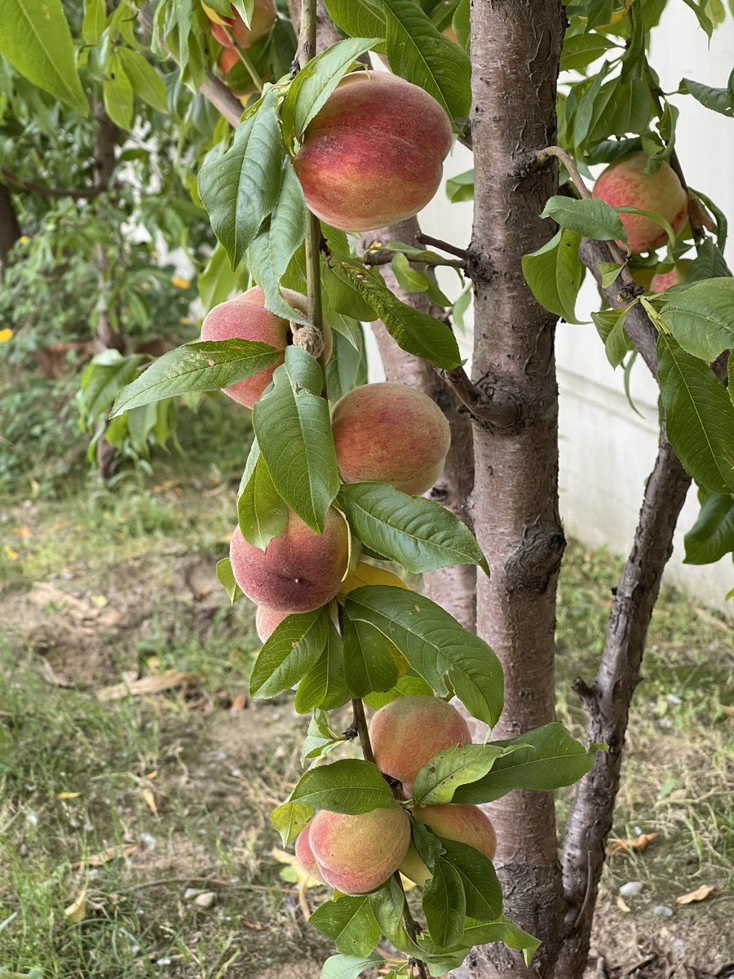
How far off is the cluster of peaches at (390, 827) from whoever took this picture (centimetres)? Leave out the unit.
79.1
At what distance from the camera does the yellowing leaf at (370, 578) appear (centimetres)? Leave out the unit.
81.7
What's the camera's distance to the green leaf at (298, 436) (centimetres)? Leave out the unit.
71.6
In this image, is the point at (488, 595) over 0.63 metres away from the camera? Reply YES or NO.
YES
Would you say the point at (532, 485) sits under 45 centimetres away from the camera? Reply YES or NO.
NO
